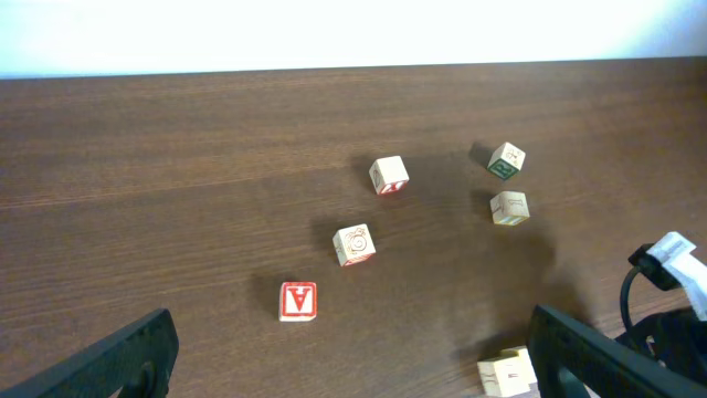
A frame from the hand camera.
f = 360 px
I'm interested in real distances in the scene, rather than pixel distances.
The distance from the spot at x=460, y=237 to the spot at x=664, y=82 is 60.7 centimetres.
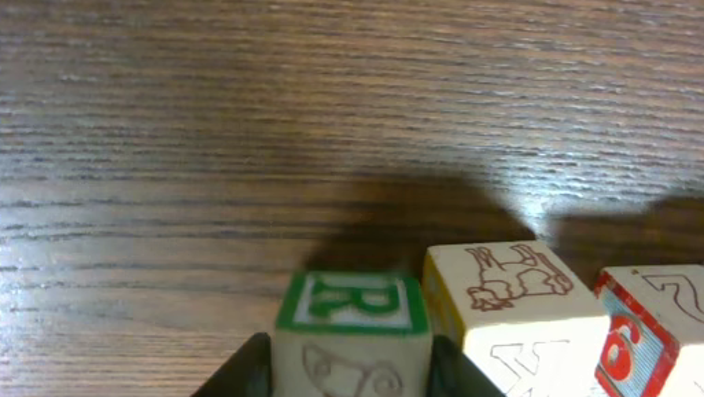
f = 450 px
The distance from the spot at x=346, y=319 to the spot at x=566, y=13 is 7.6 centimetres.
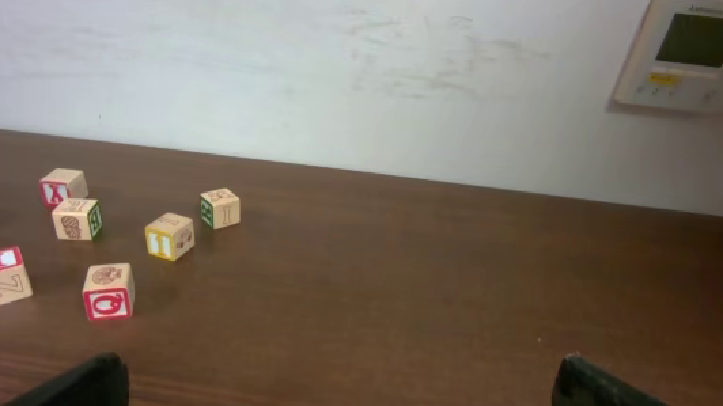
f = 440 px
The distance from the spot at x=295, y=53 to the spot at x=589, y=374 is 54.8 centimetres.
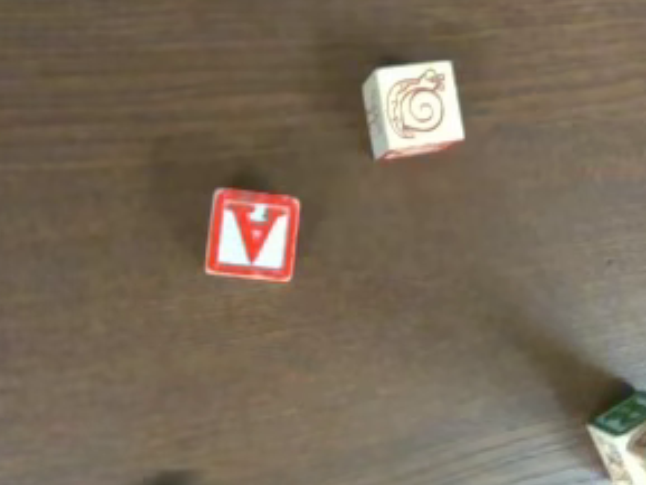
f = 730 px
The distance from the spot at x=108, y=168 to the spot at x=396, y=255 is 11.6 centimetres.
